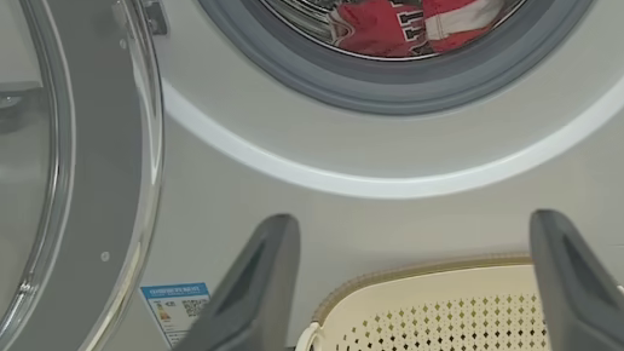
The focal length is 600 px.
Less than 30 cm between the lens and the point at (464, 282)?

no

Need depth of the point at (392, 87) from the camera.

46.0 cm

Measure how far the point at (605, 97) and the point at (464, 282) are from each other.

20.7 cm

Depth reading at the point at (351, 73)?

46.6 cm

